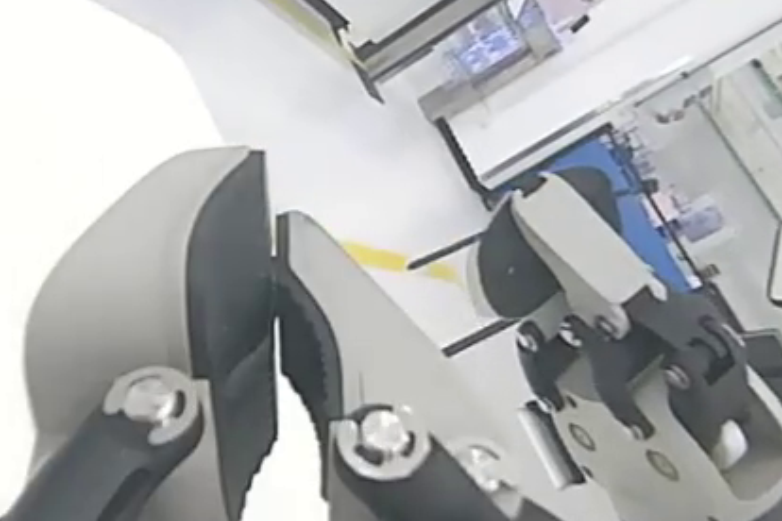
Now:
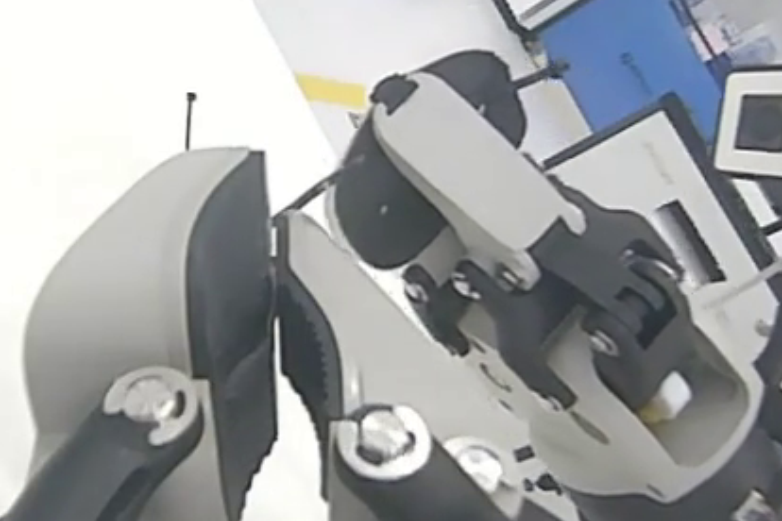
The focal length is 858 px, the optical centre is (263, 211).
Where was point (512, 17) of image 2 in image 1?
[474, 177]
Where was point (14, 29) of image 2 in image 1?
[27, 169]
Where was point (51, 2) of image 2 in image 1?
[61, 147]
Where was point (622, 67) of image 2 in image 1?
hidden
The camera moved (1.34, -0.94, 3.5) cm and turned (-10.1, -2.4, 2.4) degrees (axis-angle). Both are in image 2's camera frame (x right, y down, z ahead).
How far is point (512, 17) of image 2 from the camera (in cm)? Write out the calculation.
In image 1: (474, 177)
Lens distortion: small
With the camera's turn undone = (474, 177) rotated by (10.1, 2.4, -2.4) degrees = (513, 12)
Disparity in y = 12 - 17 = -5 px, too small to triangulate
Estimated depth: about 389.2 cm
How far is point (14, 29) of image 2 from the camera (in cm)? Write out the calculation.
In image 1: (27, 169)
Lens distortion: small
With the camera's turn undone = (27, 169) rotated by (10.1, 2.4, -2.4) degrees = (56, 25)
Disparity in x = 56 - 14 = 42 px
Pixels from centre = 56 - 263 = -207 px
Depth = (focal length * move right - pixels from centre * move ahead) / disparity = (858 * 1.34 - (-207) * 3.5) / 42 = (1149.72 - (-724.5)) / 42 = 1874.22 / 42 = 44.6 cm
